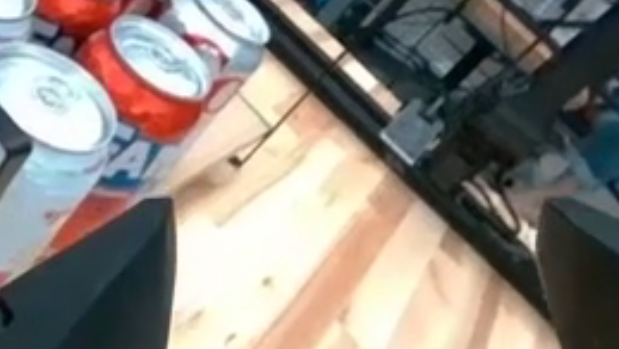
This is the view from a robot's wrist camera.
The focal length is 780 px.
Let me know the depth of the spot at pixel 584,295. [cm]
9.6

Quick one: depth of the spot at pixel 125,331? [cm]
8.4

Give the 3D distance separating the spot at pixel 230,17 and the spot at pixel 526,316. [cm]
55.7

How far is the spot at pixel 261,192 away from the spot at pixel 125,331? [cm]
61.7

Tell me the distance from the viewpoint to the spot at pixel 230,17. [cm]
45.6

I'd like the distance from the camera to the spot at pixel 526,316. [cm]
86.7

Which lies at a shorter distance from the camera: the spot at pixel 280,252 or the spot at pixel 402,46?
spot at pixel 280,252

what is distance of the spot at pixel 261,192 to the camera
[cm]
70.1

